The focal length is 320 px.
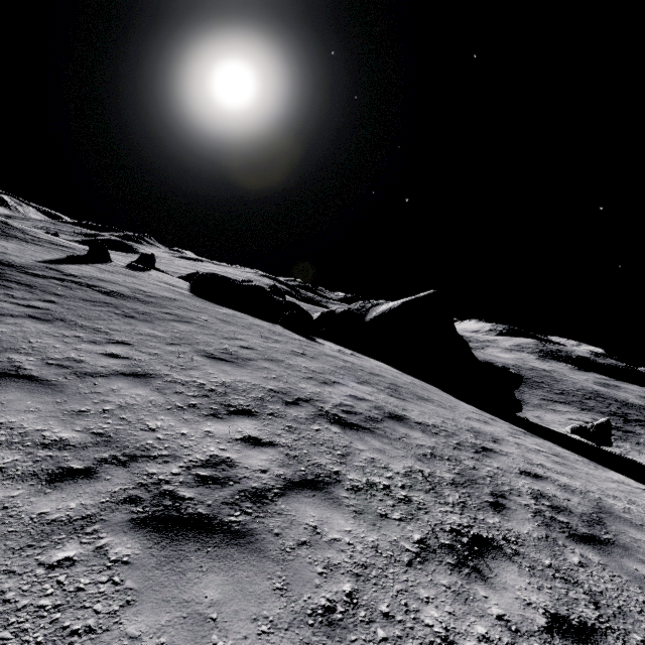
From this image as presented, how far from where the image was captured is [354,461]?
5.32m

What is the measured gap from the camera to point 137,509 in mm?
3193

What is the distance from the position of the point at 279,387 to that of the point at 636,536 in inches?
275

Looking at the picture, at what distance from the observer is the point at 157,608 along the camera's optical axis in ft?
7.79

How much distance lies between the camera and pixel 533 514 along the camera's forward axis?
5.17 metres

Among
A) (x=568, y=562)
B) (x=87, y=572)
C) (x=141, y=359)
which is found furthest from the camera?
(x=141, y=359)

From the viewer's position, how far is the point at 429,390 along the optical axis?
47.0ft

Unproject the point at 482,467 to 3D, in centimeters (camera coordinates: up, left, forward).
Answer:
(-291, -322, 650)

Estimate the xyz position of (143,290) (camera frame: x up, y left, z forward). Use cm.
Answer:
(158, 893, 1609)

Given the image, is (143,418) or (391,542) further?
(143,418)

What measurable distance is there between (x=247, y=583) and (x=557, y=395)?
61491 millimetres

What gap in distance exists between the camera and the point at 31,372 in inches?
210

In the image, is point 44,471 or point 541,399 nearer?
point 44,471

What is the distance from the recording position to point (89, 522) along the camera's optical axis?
292cm

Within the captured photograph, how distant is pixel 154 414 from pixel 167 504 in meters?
2.03

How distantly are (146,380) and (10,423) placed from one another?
228cm

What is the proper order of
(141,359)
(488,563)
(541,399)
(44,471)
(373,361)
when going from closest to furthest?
1. (44,471)
2. (488,563)
3. (141,359)
4. (373,361)
5. (541,399)

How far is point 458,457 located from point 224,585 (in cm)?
543

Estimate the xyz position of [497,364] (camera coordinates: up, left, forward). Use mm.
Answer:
(-8223, -34378, 63406)

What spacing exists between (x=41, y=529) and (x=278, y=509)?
2150mm

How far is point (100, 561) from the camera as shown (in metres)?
2.60

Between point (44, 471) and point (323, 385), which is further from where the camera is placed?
point (323, 385)

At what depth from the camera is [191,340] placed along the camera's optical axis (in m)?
9.82
